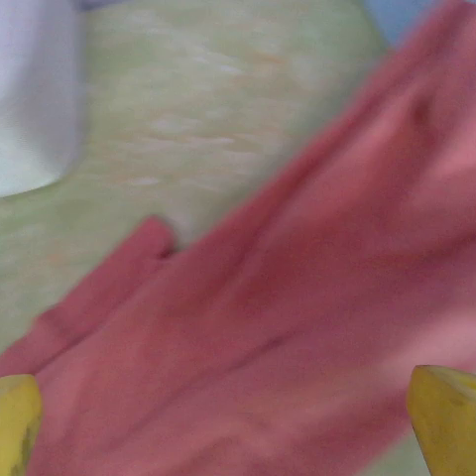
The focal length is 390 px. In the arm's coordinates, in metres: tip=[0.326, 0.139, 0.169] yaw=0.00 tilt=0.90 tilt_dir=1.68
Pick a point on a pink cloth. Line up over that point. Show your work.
Pink cloth: at (256, 351)
Where the gripper would land: (257, 411)
Gap right in the image ≈ 0.001 m
Gap up in the image ≈ 0.033 m
Image right, in the arm's axes = (cos(yaw), sin(yaw)) = (cos(0.00), sin(0.00)) = (1.000, 0.000)
Image up, in the arm's axes = (-sin(yaw), cos(yaw)) = (0.000, 1.000)
Move = gap right * image right + gap up * image up = 0.001 * (1.000, 0.000) + 0.033 * (0.000, 1.000) = (0.001, 0.033) m
New position = tip + move = (0.326, 0.139) + (0.001, 0.033) = (0.327, 0.172) m
Distance to move = sqrt(0.001^2 + 0.033^2) = 0.033 m
Lined up to begin with (within 0.02 m)? 0.033 >= 0.02, so no
